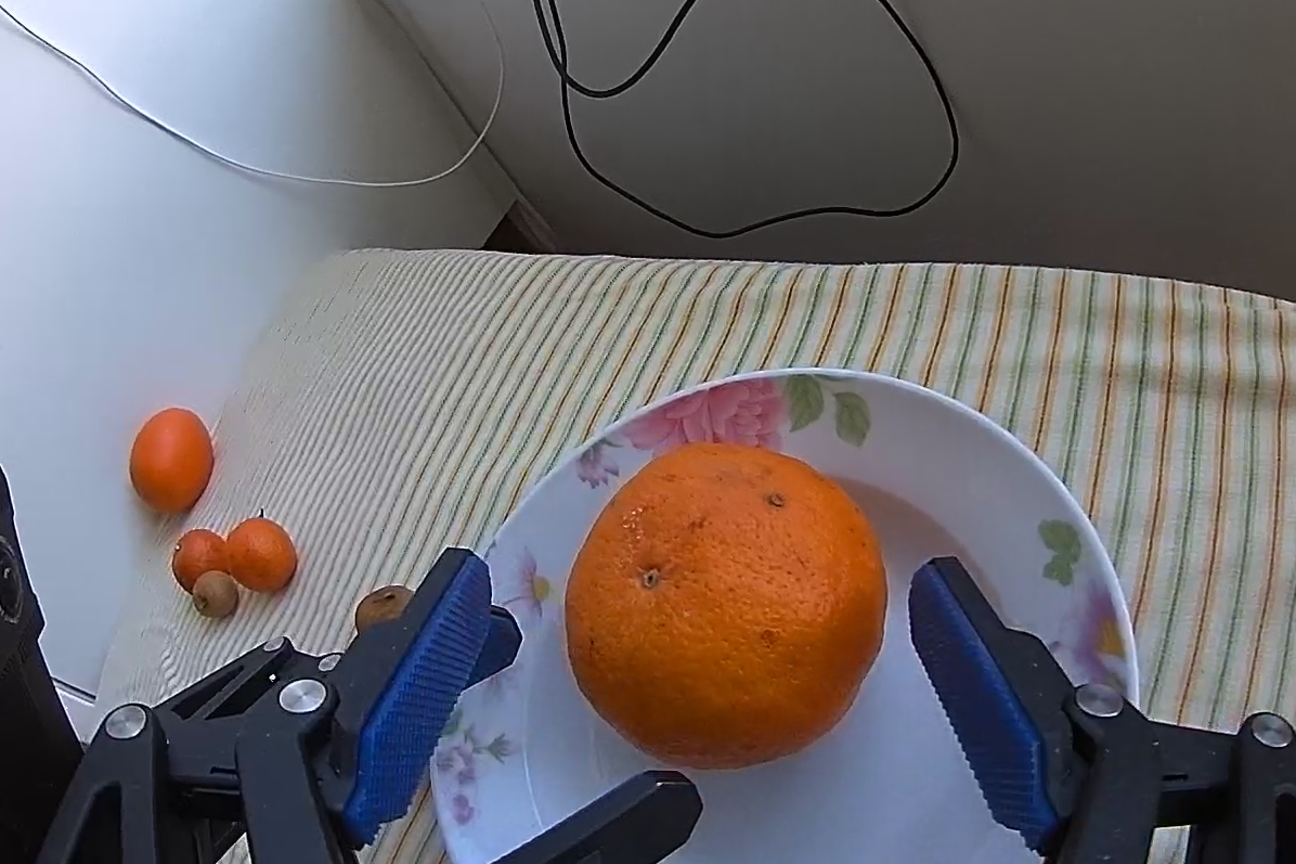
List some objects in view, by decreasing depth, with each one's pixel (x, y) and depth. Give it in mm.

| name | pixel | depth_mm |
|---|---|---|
| small orange fruit | [171, 455] | 345 |
| small orange fruit | [197, 552] | 286 |
| small brown nut | [215, 593] | 272 |
| small orange fruit | [261, 555] | 263 |
| green plant leaf | [804, 394] | 178 |
| green plant leaf | [853, 416] | 171 |
| green plant leaf | [1060, 537] | 128 |
| large orange fruit | [725, 607] | 113 |

